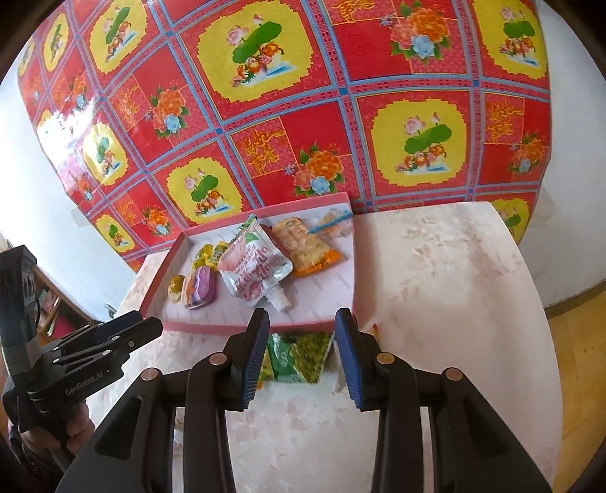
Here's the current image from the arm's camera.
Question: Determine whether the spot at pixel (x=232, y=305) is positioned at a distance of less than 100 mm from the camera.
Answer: No

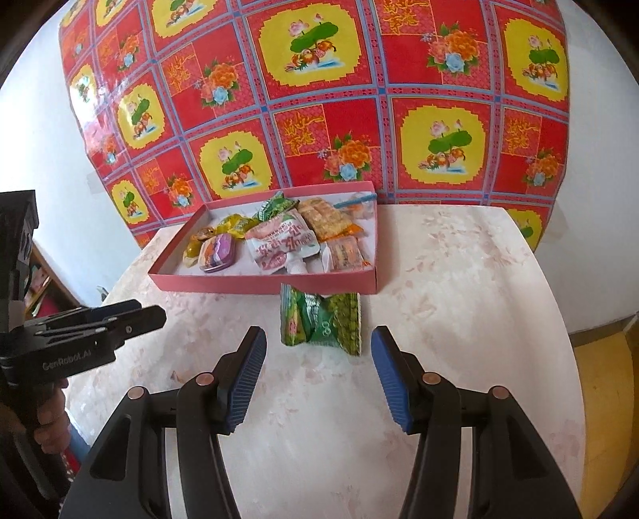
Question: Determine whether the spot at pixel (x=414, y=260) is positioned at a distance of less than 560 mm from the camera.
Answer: Yes

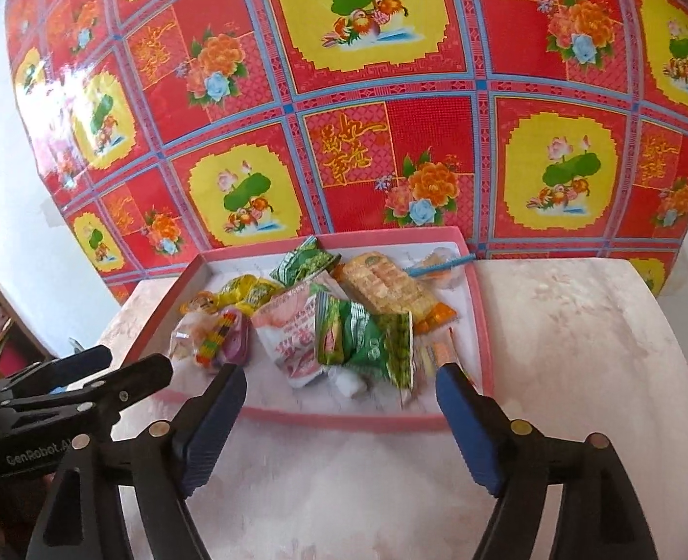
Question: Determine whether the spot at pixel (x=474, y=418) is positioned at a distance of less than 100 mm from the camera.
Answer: Yes

